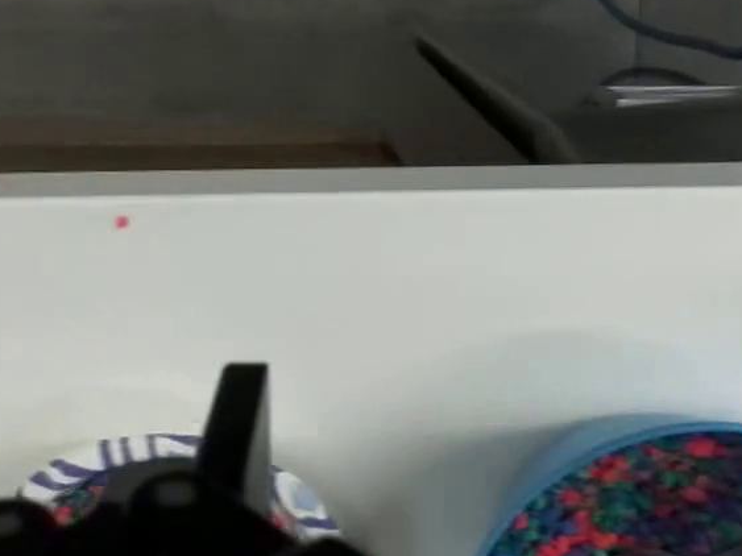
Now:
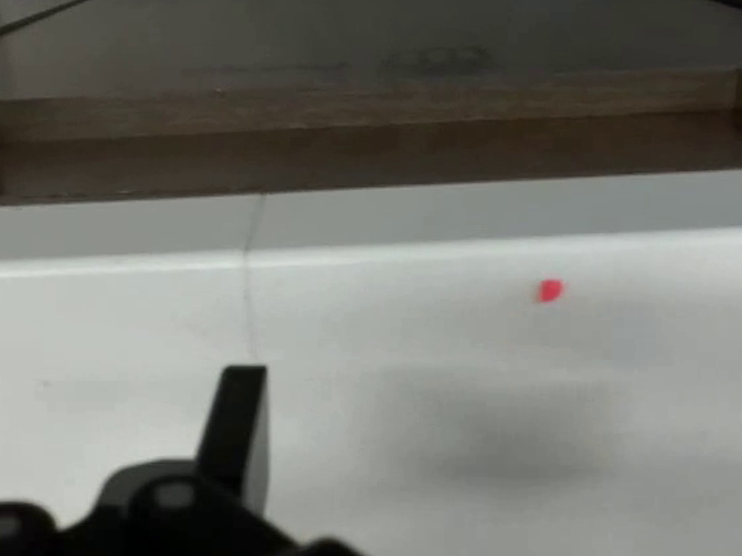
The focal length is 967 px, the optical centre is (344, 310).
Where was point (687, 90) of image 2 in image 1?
[350, 130]
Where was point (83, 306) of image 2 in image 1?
out of view
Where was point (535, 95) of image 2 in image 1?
[246, 129]
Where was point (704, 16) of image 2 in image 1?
[412, 77]
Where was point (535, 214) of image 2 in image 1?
[123, 186]
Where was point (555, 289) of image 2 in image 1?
[126, 222]
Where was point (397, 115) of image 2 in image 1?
[150, 139]
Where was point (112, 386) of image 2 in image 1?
out of view
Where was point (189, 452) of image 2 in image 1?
out of view
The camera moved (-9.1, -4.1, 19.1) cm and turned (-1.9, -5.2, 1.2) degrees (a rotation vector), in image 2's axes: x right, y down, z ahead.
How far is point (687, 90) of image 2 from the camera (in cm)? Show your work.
In image 1: (350, 130)
Lens distortion: small
Without the rotation = (350, 130) rotated by (1.9, 5.2, -1.2) degrees = (434, 95)
Parallax in x = 434 - 687 = -253 px
Pixels from centre = 434 - 344 = 90 px
Depth = (focal length * move right - pixels from centre * move ahead) / parallax = (967 * (-9.1) - 90 * 19.1) / (-253) = (-8799.7 - 1719) / (-253) = -10518.7 / (-253) = 41.6 cm
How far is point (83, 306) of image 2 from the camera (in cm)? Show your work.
In image 1: out of view, so can't triangulate
Estimated depth ≈ 18.7 cm
